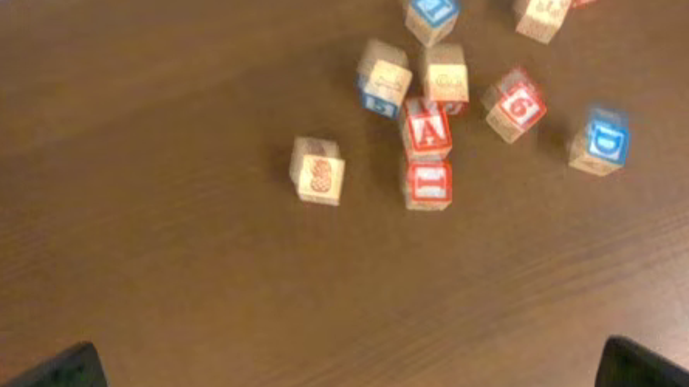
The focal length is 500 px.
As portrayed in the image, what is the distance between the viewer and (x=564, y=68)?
0.429 meters

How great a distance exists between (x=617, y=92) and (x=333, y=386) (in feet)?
1.104

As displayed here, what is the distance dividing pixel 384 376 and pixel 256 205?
0.163 m

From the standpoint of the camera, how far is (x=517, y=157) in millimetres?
410

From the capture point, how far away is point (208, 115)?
42.0 cm

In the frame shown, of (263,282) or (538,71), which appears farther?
(538,71)

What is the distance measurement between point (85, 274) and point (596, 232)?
40.0 centimetres

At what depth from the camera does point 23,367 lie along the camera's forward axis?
37.2cm

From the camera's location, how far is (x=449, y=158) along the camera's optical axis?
0.409 metres

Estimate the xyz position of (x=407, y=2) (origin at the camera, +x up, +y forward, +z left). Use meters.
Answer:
(0.164, 0.427, -0.055)

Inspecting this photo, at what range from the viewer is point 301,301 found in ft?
1.255

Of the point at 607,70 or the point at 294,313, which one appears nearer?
the point at 294,313

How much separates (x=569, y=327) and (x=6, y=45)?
0.519 metres

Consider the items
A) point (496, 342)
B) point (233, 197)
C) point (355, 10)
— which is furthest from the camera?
point (355, 10)

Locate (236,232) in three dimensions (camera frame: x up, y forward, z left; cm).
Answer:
(-3.1, 39.5, 8.4)

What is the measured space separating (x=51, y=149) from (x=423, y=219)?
30.7 cm

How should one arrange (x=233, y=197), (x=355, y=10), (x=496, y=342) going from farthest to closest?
(x=355, y=10)
(x=233, y=197)
(x=496, y=342)

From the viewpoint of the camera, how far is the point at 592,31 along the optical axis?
0.437 m

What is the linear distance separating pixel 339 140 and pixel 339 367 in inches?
6.98

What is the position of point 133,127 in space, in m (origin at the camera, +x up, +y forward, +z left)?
(0.054, 0.417, 0.174)

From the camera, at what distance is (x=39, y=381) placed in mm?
78

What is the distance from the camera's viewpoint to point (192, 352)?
0.374 meters

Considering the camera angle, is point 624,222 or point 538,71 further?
point 538,71
